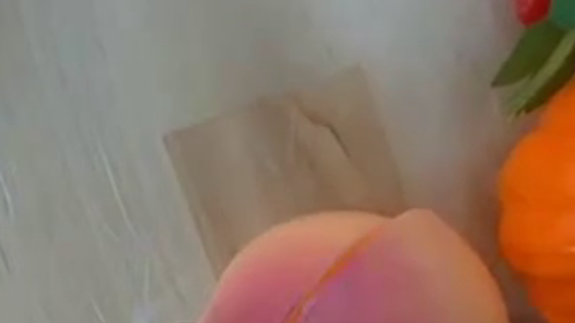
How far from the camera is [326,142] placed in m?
0.134

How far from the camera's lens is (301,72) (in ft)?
0.439

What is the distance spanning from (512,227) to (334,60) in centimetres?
4.8

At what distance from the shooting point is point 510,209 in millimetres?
114

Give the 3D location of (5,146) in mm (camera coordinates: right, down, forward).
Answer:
(-58, -3, 136)

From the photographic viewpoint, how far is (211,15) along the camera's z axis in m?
0.134

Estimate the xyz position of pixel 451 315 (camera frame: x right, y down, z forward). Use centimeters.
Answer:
(2.6, 2.5, 10.3)

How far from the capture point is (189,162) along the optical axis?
5.33 inches

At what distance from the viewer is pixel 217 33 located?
0.134 metres

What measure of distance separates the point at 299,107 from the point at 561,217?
0.054 metres

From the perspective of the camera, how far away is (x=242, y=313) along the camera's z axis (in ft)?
0.348

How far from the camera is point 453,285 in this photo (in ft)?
0.347

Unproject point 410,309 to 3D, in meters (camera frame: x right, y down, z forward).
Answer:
(0.019, 0.023, 0.102)

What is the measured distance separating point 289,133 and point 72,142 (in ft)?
0.145

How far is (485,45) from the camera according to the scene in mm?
133

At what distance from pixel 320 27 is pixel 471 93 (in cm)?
3.3

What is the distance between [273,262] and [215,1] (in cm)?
5.5

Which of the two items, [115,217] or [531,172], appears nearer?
[531,172]

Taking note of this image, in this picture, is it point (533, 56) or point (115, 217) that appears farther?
point (115, 217)
